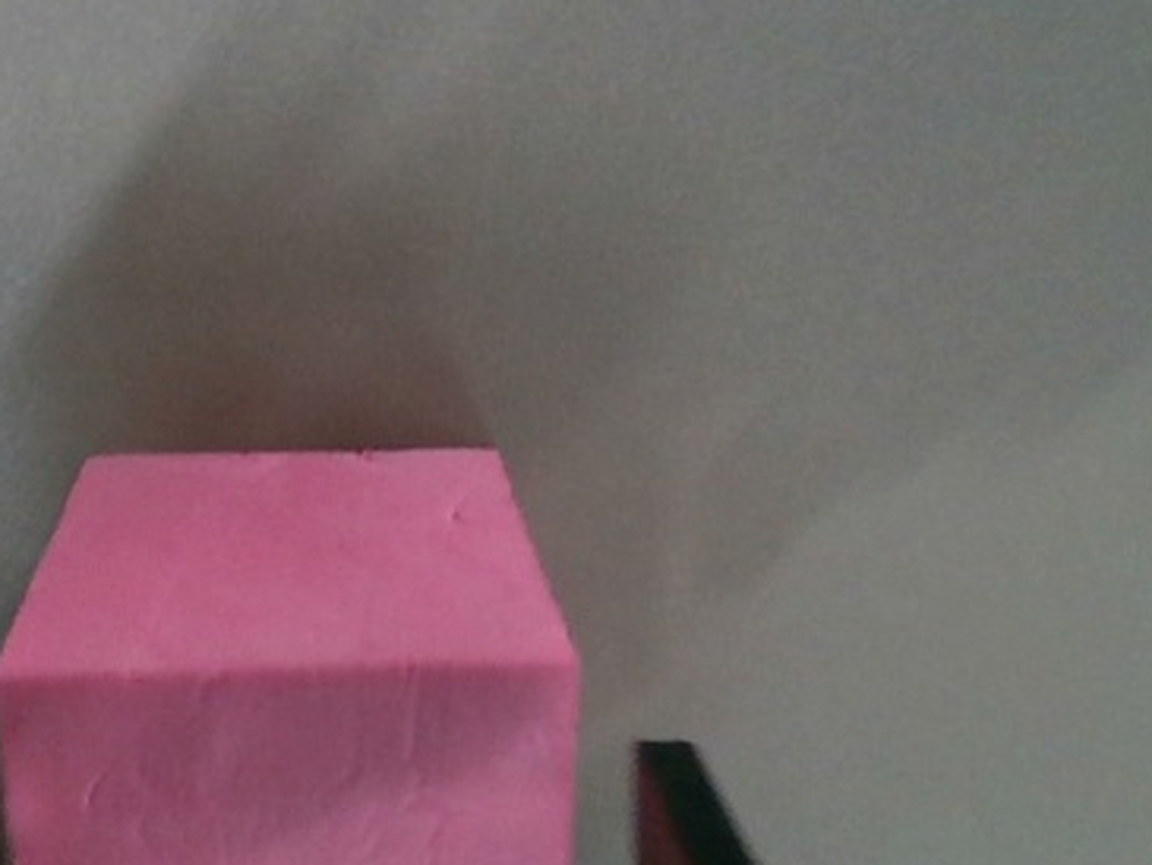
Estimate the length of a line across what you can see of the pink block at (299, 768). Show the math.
True size ≈ 5.5 cm
Endpoints: (1, 768), (572, 768)
Size in pixels = 572 − 1 = 571 px
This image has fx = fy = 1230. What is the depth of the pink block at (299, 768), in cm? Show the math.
Depth = focal length × true size / size in pixels = 1230 × 5.5 / 571 = 11.8 cm
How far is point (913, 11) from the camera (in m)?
0.16
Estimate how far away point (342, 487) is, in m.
0.16
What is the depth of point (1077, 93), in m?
0.17
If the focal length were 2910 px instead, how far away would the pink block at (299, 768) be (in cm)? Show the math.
Depth = focal length × true size / size in pixels = 2910 × 5.5 / 571 = 28.0 cm
